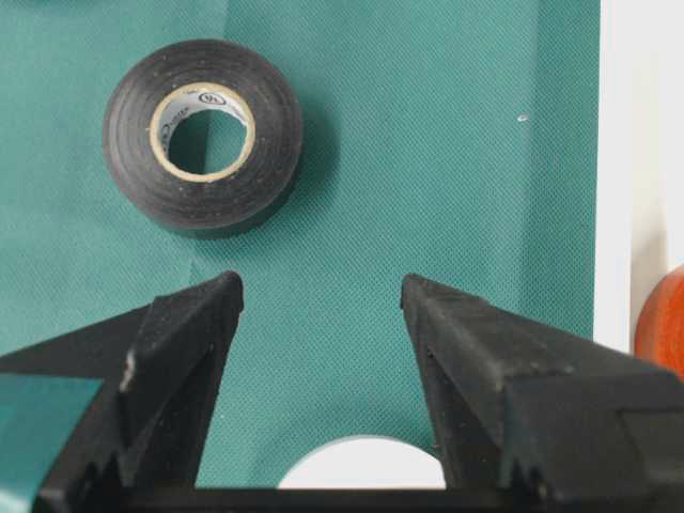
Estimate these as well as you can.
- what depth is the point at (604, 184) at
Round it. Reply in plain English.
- Relative to the camera, the point at (604, 184) sits at a depth of 22 cm.
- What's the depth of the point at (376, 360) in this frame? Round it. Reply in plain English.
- The distance from the camera to the point at (376, 360) comes out to 25 cm.
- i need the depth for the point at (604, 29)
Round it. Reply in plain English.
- The scene depth at the point at (604, 29) is 23 cm.
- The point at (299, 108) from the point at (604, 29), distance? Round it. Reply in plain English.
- Taking depth into account, the point at (299, 108) and the point at (604, 29) are 11 cm apart.
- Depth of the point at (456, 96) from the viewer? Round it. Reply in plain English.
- The point at (456, 96) has a depth from the camera of 27 cm.
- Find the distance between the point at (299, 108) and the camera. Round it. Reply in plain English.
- In this image, the depth of the point at (299, 108) is roughly 25 cm.
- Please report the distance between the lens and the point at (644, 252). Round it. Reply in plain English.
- The scene depth at the point at (644, 252) is 26 cm.
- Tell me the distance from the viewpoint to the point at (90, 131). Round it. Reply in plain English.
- From the lens, the point at (90, 131) is about 26 cm away.
